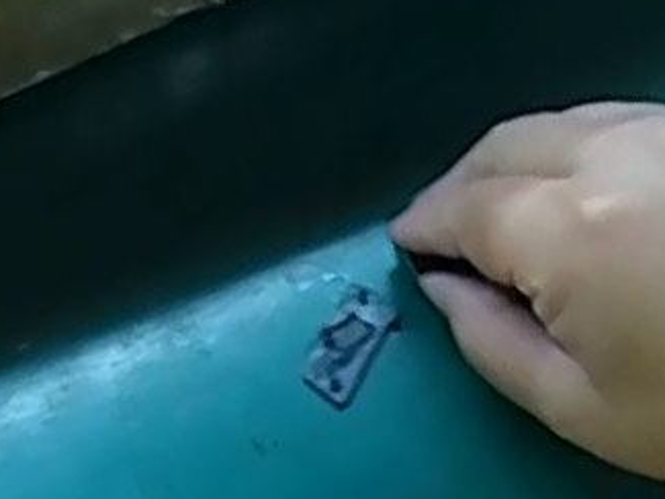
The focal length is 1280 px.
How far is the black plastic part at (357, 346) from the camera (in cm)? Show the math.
Opposite edges: (384, 294), (318, 396)
Physical span ≈ 3.4 cm
Span in the image = sqrt((384 - 318)^2 + (396 - 294)^2) = 121 px
Depth = focal length * physical span / span in the image = 1280 * 3.4 / 121 = 36.0 cm
